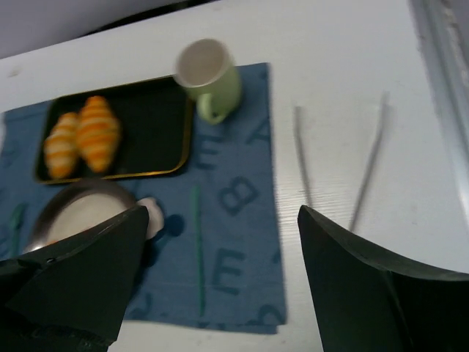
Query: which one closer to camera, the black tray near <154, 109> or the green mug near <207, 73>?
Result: the green mug
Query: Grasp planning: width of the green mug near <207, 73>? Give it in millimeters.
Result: 75 mm
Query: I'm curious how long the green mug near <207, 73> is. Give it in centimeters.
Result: 11.0 cm
